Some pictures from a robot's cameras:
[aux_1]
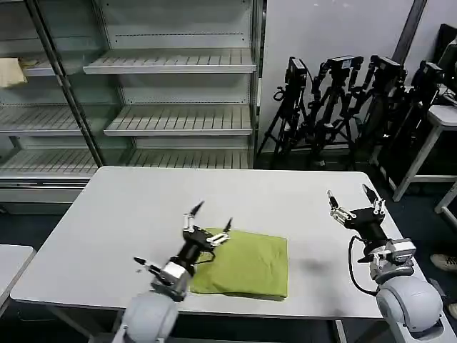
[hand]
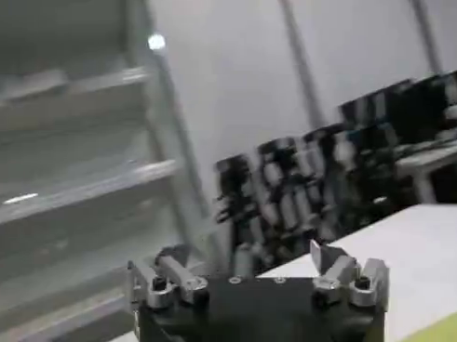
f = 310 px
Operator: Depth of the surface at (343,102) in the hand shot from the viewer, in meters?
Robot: 2.09 meters
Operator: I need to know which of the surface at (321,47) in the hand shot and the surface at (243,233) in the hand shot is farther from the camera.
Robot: the surface at (321,47) in the hand shot
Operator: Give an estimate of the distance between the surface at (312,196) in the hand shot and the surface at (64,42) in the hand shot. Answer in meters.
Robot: 1.28 meters
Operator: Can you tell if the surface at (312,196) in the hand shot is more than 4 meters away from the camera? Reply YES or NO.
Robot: NO
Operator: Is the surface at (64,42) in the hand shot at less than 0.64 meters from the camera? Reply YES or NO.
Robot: NO
